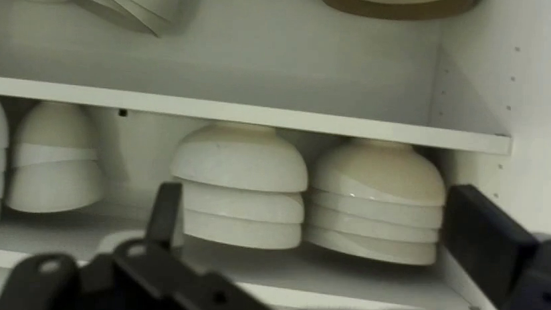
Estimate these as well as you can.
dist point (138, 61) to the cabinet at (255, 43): 7.7 inches.
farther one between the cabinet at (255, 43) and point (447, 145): The cabinet at (255, 43).
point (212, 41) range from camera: 31.0 inches.
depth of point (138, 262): 4.3 inches.
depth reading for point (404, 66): 31.7 inches.
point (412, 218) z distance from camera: 25.2 inches.
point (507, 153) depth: 21.5 inches.
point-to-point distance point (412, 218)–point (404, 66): 10.9 inches.
